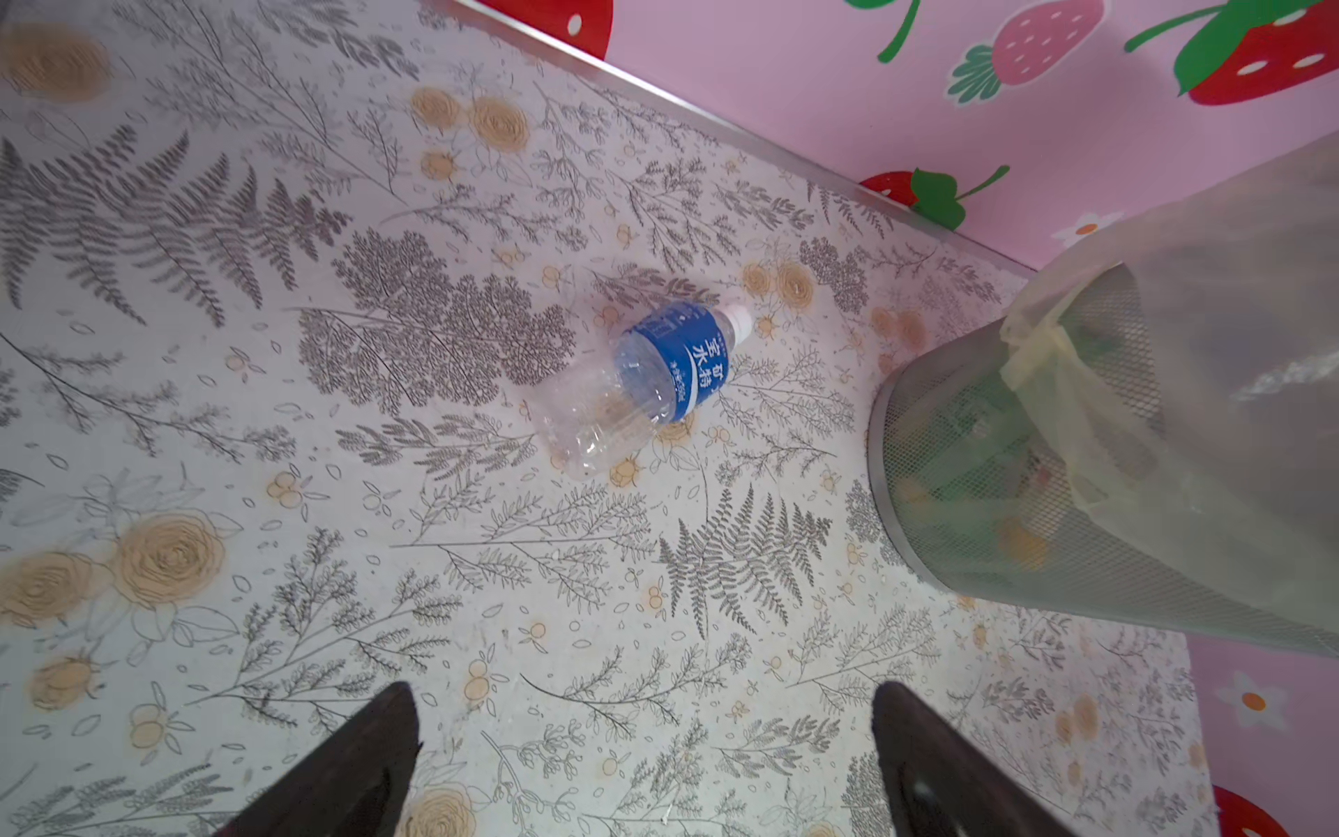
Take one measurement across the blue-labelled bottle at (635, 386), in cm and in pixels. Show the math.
True span: about 16.3 cm
Edges: (545, 445), (749, 312)
Apparent span = sqrt((749 - 545)^2 + (445 - 312)^2) = 244 px
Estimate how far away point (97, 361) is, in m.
0.22
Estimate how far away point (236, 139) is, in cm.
26.2
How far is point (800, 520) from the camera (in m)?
0.37
